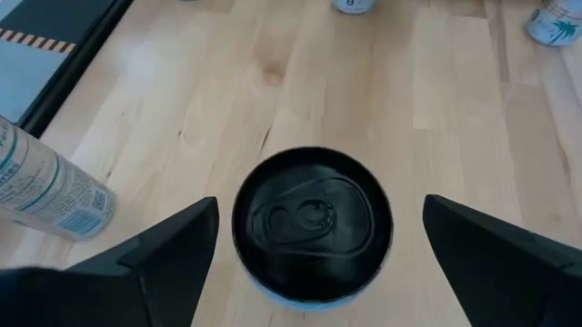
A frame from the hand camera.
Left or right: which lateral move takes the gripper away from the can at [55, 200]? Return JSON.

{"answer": "right"}

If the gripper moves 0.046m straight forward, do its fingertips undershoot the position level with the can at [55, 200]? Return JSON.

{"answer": true}

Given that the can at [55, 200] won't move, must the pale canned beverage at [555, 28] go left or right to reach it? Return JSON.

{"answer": "left"}

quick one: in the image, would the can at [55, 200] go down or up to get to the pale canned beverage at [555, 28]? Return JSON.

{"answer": "up"}

